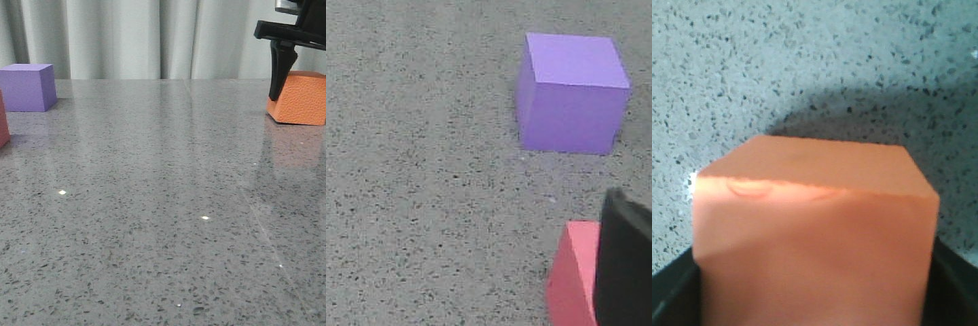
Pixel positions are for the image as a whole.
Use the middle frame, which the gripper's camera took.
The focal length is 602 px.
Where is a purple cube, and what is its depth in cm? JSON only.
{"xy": [572, 92], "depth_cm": 39.0}
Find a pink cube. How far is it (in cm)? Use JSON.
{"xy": [578, 308], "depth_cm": 27.3}
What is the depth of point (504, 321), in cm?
31.8
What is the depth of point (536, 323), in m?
0.318
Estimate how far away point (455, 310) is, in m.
0.321
